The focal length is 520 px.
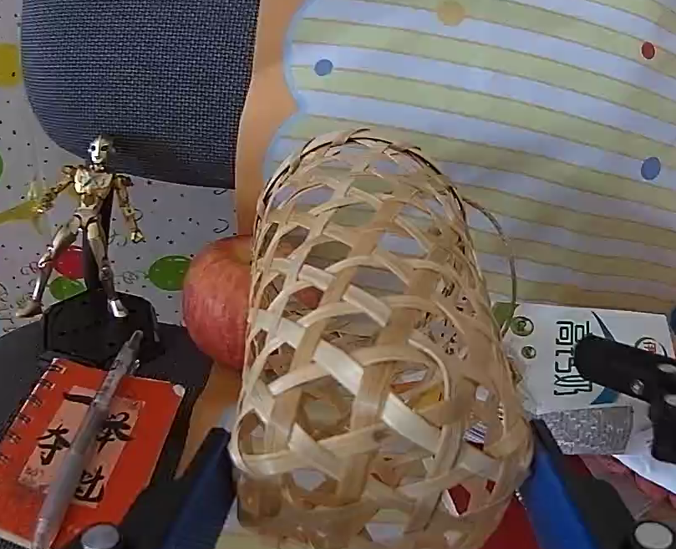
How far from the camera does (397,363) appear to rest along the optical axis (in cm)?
9.9

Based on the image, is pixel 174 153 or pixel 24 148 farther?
pixel 24 148

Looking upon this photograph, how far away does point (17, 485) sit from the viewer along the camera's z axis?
0.180 m

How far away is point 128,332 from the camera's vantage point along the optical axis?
0.275 metres

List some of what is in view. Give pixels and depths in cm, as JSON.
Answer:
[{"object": "striped cloth", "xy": [545, 39], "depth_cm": 23.4}, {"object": "gold figurine", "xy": [85, 231], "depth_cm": 26.1}, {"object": "woven bamboo basket", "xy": [378, 365], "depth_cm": 9.7}, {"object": "carton", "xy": [547, 376], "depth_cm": 21.8}, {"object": "pen", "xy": [76, 457], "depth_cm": 19.3}, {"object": "apple", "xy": [219, 298], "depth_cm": 25.1}]

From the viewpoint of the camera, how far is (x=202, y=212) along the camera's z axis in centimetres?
45.8

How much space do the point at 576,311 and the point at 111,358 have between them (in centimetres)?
24.3

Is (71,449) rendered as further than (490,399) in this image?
Yes

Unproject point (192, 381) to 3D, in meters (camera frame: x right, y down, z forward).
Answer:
(-0.078, 0.056, 0.264)

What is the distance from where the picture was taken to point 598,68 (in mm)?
235

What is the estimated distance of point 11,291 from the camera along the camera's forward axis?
1.516 feet

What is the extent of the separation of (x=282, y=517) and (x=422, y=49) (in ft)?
0.747

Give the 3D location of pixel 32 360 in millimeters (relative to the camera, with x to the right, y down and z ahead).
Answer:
(-170, 44, 246)

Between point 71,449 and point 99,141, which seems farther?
point 99,141

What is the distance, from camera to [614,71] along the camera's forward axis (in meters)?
0.235

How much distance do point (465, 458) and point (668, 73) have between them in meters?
0.262

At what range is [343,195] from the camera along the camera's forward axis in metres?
0.145

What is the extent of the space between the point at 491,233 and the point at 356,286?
197mm
